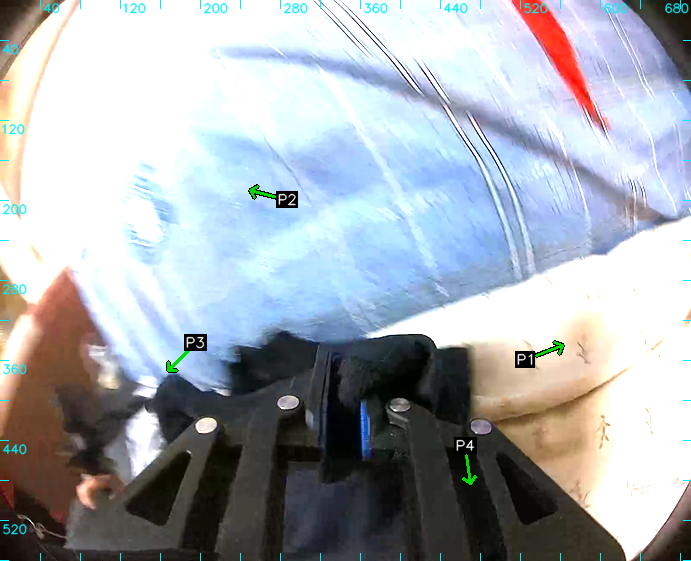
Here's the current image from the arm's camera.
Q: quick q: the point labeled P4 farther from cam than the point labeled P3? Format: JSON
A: {"estimate": false}
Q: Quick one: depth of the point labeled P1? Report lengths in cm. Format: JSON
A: {"estimate_cm": 14.7}
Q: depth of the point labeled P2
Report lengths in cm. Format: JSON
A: {"estimate_cm": 24.9}
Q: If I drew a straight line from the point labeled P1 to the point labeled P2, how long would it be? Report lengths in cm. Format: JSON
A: {"estimate_cm": 31.6}
